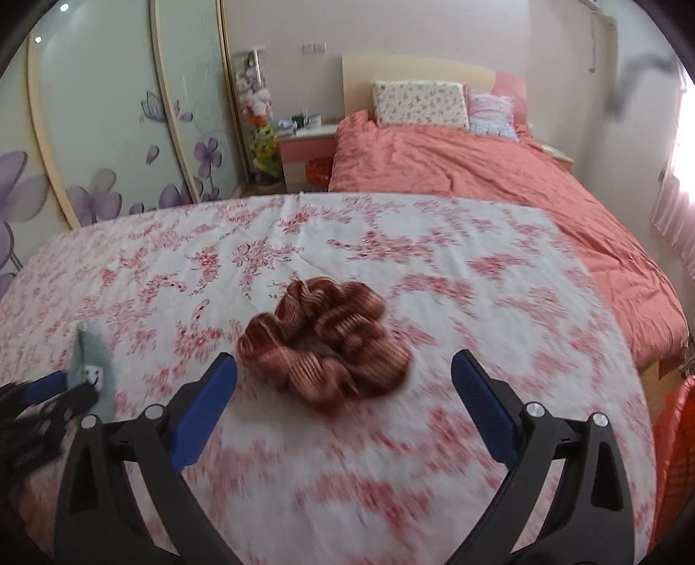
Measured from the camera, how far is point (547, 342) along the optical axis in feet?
0.511

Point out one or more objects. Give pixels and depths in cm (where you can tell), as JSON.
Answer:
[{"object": "orange basket", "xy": [672, 461]}, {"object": "brown plaid scrunchie", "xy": [325, 339], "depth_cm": 14.1}, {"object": "salmon duvet", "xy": [500, 173], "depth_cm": 105.6}]

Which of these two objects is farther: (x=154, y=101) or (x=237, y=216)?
(x=154, y=101)

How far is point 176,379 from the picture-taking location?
0.489 ft

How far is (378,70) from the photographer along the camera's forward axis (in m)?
1.481

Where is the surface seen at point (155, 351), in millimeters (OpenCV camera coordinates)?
(-149, 53, 164)

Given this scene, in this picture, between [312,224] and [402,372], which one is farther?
[312,224]

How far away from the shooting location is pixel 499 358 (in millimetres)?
153

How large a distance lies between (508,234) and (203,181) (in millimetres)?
1778

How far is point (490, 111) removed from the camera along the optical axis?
1.496 metres

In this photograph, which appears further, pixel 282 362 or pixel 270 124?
pixel 270 124

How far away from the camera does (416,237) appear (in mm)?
247

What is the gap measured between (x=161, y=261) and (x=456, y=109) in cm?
197.9

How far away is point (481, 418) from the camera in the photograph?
0.259 feet

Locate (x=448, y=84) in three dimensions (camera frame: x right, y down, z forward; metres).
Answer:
(0.722, -1.408, 1.435)

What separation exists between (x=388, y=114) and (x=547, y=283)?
174.1 cm

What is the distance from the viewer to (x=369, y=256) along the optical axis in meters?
0.229

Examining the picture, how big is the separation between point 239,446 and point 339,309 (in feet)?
0.324
